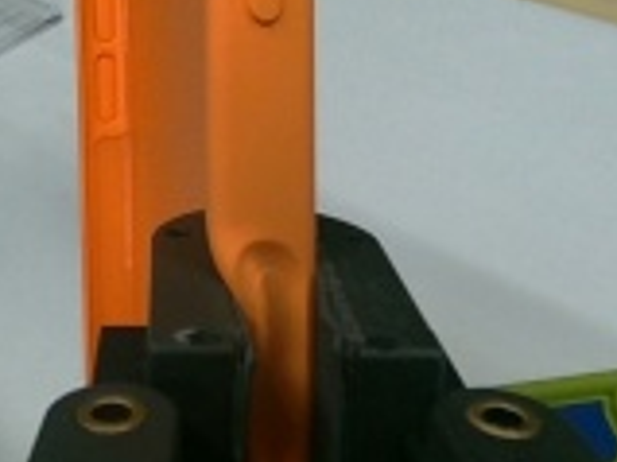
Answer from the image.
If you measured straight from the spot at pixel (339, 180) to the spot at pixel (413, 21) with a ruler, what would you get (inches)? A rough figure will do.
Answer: 5 in
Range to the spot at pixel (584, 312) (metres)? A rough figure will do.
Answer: 0.25 m
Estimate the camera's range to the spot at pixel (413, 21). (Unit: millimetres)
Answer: 373 mm
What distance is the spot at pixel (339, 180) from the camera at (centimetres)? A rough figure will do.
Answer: 29 cm
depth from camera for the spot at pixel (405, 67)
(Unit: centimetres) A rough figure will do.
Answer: 34 cm
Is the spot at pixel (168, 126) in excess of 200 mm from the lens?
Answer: no
